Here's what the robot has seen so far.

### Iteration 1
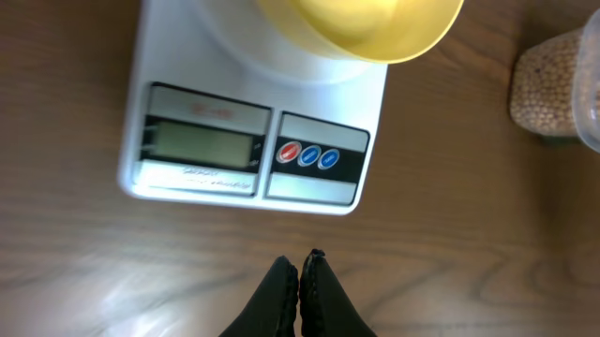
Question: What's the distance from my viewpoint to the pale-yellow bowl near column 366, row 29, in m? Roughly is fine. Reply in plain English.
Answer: Around 0.18 m.

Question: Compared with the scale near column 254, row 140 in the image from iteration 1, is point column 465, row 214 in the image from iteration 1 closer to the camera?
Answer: No.


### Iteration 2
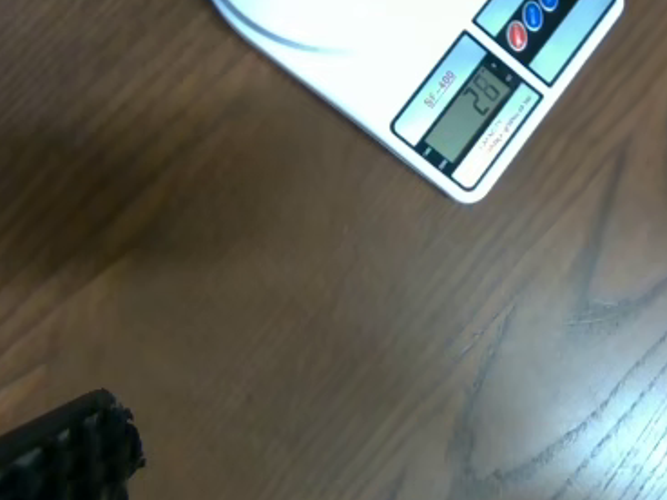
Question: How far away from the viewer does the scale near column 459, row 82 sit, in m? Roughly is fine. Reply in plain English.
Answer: Its depth is about 0.30 m.


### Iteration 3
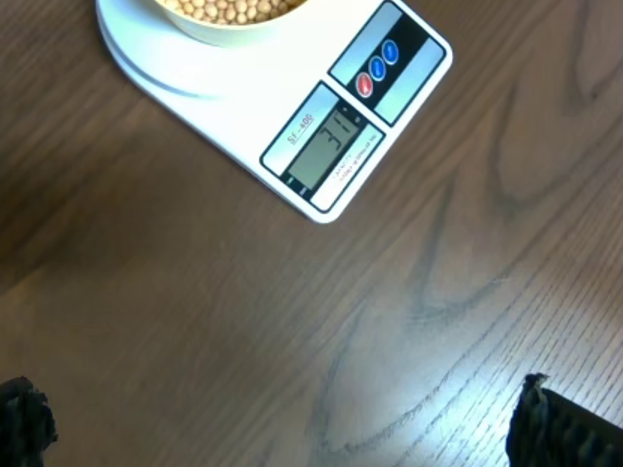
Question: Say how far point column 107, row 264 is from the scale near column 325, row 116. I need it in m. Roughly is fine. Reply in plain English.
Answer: They're about 0.17 m apart.

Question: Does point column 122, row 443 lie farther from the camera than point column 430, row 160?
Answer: No.

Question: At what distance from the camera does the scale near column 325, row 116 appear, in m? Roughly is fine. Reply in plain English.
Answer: The depth is 0.31 m.


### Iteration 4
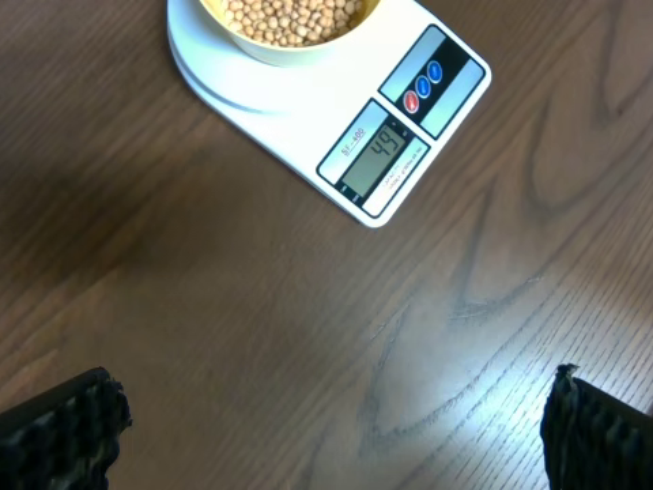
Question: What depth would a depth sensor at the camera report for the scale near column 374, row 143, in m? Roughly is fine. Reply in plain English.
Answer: About 0.31 m from the camera.


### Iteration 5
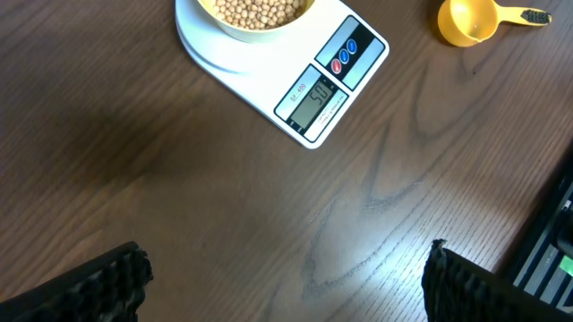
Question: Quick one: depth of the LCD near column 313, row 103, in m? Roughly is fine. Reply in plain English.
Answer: About 0.31 m.

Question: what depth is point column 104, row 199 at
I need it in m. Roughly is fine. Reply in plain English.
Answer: I'd estimate 0.30 m.

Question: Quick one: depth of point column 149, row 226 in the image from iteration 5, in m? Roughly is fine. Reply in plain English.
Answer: Close to 0.30 m.

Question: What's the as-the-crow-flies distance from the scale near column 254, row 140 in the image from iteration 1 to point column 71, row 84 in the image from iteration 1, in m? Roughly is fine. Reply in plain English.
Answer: ~0.10 m

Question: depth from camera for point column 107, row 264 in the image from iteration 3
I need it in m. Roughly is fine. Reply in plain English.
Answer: Around 0.30 m.

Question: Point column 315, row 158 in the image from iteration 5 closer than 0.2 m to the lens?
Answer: No.

